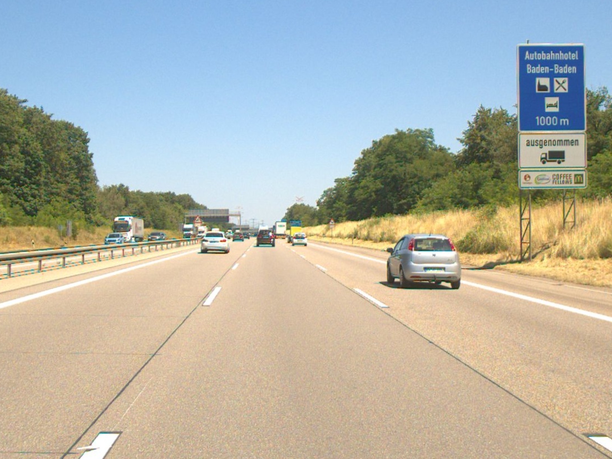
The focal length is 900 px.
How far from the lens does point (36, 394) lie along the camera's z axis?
8.32m

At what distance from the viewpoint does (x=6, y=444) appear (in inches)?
254

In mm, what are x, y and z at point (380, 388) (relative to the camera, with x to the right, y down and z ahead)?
(741, 1500, 8944)

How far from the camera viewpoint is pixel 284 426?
7080 mm

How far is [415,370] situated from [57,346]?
15.5 feet

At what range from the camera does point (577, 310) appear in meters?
18.1

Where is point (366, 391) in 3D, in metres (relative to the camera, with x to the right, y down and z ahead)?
(0.59, 1.49, 8.69)

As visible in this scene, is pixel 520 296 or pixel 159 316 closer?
pixel 159 316

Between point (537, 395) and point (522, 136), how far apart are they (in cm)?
3182

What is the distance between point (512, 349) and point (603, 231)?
22802 mm

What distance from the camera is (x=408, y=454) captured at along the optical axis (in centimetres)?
621

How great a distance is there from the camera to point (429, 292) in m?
23.0

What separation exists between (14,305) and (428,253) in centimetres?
1078

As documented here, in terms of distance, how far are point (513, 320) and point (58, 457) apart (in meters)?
11.2

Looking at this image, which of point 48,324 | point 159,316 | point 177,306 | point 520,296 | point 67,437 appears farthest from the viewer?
point 520,296

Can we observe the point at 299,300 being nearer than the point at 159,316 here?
No

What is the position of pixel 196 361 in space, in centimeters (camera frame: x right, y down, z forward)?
(-130, 149, 1062)

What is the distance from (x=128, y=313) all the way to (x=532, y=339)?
288 inches

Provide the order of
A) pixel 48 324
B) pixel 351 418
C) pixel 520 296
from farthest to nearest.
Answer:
pixel 520 296
pixel 48 324
pixel 351 418

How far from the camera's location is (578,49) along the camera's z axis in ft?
129

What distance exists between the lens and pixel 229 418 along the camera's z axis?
731 cm

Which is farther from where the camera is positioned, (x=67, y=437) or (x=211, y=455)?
(x=67, y=437)

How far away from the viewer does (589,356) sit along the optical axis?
37.0 ft
